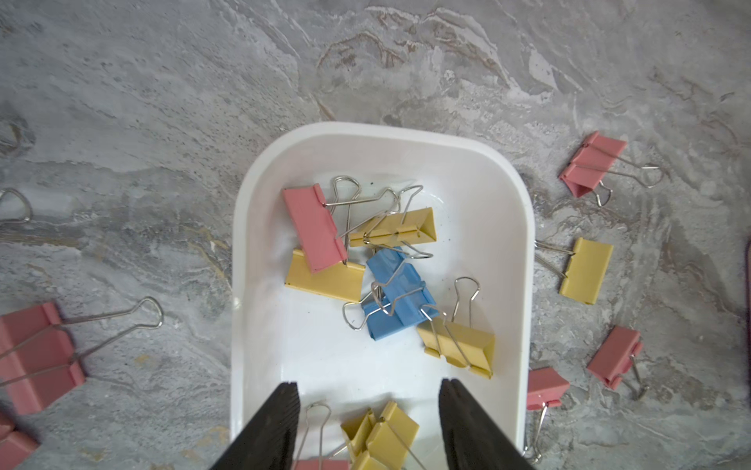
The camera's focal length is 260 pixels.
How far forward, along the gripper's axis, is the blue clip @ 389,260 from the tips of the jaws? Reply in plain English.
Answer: Ignoring sideways offset, the blue clip @ 389,260 is ahead of the fingertips along the gripper's axis by 9 cm.
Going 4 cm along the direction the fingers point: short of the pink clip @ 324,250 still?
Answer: Yes.
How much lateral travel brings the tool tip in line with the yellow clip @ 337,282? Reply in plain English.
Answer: The side offset from the fingertips to the yellow clip @ 337,282 works out to 2 cm to the left.
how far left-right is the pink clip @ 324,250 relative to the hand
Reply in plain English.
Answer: To be in line with the pink clip @ 324,250, the fingertips should slide 3 cm to the left.
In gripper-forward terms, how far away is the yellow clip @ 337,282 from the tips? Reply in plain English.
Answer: Counting only the direction the gripper points, the yellow clip @ 337,282 is ahead of the jaw tips by 8 cm.
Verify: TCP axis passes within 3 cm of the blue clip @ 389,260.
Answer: Yes.
